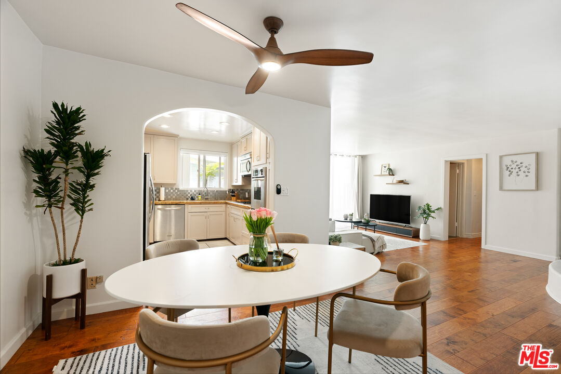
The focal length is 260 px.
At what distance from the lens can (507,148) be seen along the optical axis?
5363mm

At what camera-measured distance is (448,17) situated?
5.74 feet

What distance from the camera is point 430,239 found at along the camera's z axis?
6723mm

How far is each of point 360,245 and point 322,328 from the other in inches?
102

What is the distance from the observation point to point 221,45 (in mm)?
2188

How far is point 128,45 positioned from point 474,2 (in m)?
2.60

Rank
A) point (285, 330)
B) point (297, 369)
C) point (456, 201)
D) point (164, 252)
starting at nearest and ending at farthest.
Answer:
point (285, 330)
point (297, 369)
point (164, 252)
point (456, 201)

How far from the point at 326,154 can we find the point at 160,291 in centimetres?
303

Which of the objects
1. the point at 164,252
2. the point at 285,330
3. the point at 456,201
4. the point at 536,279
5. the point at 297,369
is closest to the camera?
the point at 285,330

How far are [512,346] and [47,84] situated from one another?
4.53m

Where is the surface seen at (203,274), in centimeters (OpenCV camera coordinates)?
(-42, 47, 142)

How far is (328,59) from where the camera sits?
169 centimetres

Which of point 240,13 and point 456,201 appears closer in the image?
point 240,13

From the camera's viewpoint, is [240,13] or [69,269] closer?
[240,13]

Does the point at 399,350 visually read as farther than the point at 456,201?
No

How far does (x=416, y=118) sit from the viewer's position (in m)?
4.27

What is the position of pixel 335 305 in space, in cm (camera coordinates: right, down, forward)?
(58, 125, 274)

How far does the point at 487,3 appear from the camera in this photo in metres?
1.61

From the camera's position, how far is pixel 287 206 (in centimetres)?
348

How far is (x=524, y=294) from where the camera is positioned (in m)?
3.20

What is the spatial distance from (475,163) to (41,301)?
9119 mm

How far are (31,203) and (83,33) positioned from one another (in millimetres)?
1435

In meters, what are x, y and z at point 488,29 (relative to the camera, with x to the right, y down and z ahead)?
(1.50, -1.13, 1.87)
